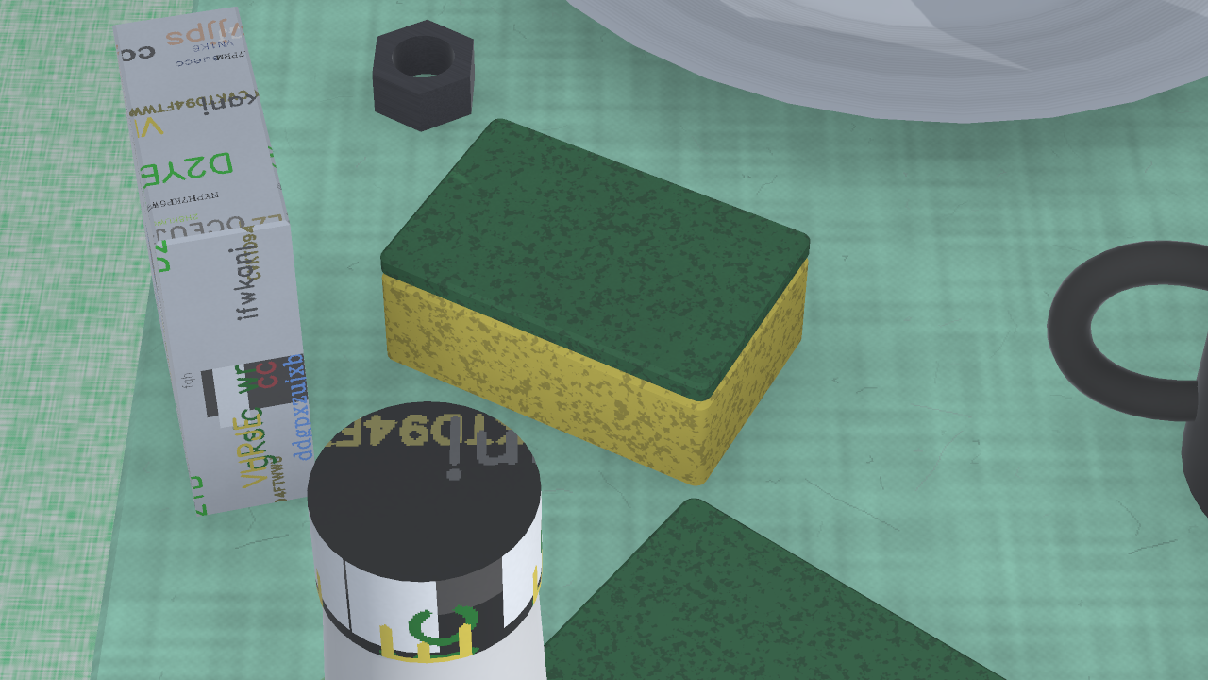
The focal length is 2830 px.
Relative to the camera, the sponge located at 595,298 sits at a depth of 0.653 m.
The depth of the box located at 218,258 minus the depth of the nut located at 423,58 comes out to -0.159 m.
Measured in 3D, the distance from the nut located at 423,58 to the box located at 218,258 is 0.173 m.
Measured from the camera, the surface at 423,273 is 0.658 m away.
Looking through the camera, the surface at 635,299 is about 0.653 m away.
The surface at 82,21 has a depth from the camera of 1.961 m.
